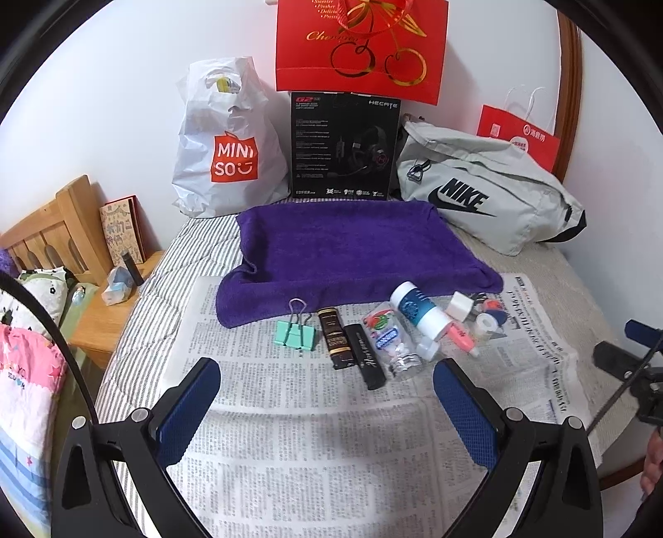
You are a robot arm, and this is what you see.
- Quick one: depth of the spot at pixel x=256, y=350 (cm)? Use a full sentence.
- The depth of the spot at pixel x=256, y=350 is 26.7 centimeters.
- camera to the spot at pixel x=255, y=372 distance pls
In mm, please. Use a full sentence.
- Relative to the camera, the spot at pixel x=255, y=372 sits at a depth of 246 millimeters.
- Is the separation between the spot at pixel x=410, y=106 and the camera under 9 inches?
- No
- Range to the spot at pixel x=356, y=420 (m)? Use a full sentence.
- The spot at pixel x=356, y=420 is at a depth of 0.204 meters.
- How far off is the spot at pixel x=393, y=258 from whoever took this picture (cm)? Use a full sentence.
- The distance between the lens and the spot at pixel x=393, y=258 is 38.0 centimeters.
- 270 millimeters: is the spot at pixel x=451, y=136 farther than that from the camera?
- Yes
